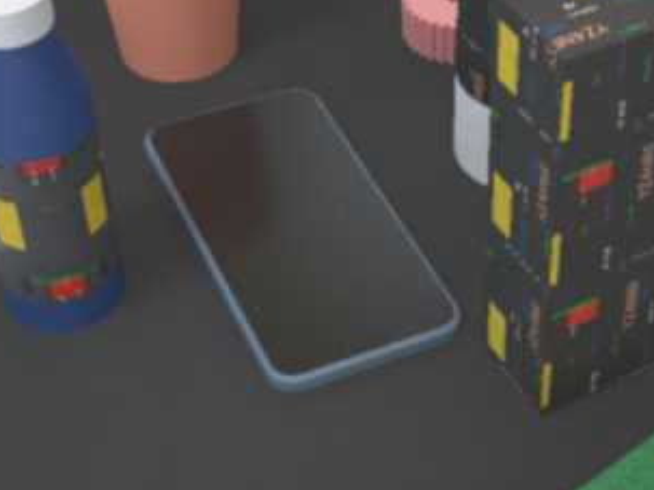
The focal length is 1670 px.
What is the distance between the spot at pixel x=491, y=314 and the bottle @ x=35, y=152, measured point to point in centimetres?
My estimate is 16.7 centimeters.
Is the spot at pixel x=411, y=245 less than 29 centimeters out from the lens?
No
Tell me the distance between the camera and the bottle @ x=35, y=152. (Unit: centimetres)
Depth: 56.8 centimeters.
Farther one, the spot at pixel x=491, y=314 or the spot at pixel x=542, y=128?
It would be the spot at pixel x=491, y=314.
camera-to-spot at pixel x=402, y=59 minus camera-to-spot at pixel x=70, y=96 in centimetres?
Close to 17.4 centimeters.
Please report the distance between the lens and the spot at pixel x=475, y=355. (Unit: centimetres)
The camera is 60.8 centimeters from the spot at pixel x=475, y=355.
Find the distance between the spot at pixel x=182, y=102 and the camera. (Unit: centimetres)
72.3 centimeters.
